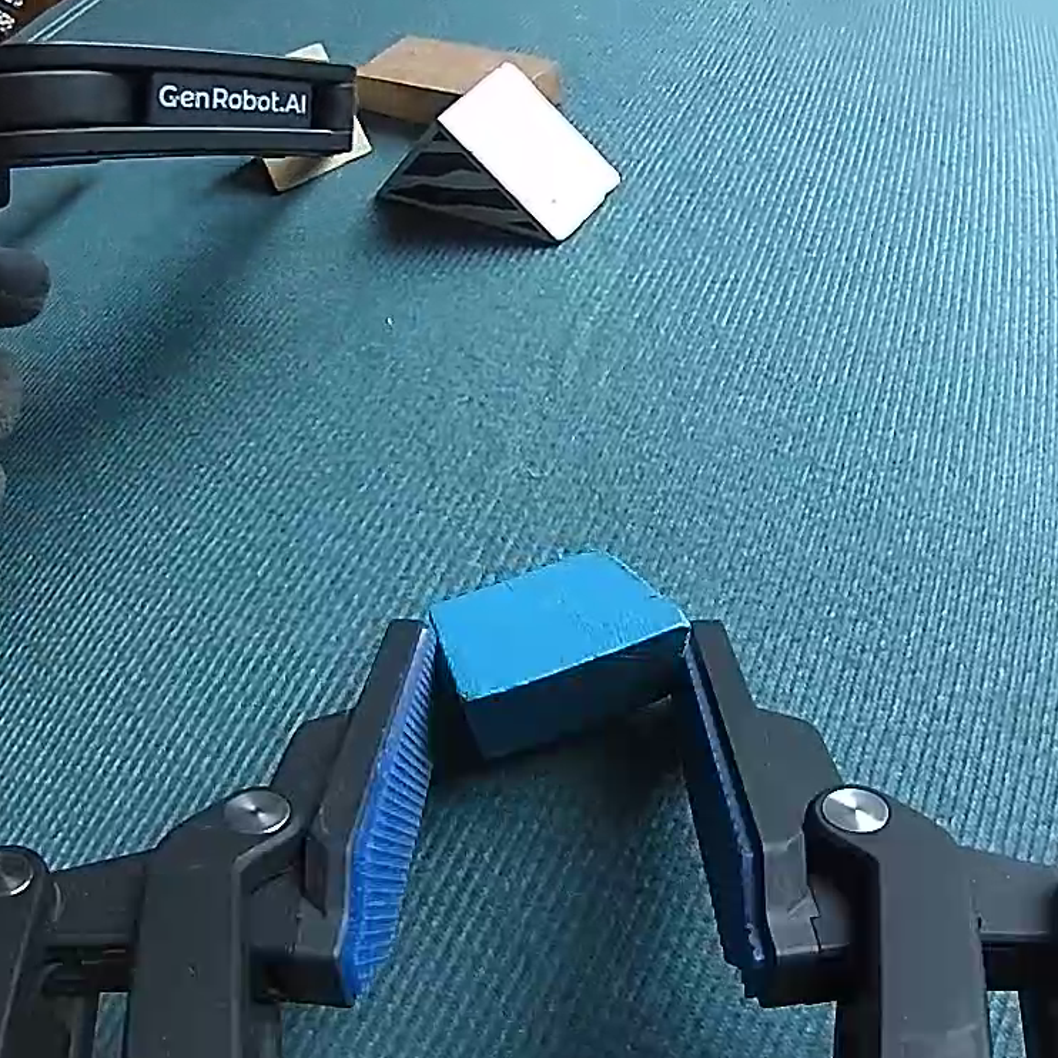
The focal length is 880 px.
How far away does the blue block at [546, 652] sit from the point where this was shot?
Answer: roughly 0.113 m
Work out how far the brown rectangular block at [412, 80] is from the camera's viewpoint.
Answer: roughly 0.238 m
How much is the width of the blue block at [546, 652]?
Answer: roughly 0.032 m
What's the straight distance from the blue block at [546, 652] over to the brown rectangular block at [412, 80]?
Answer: roughly 0.184 m
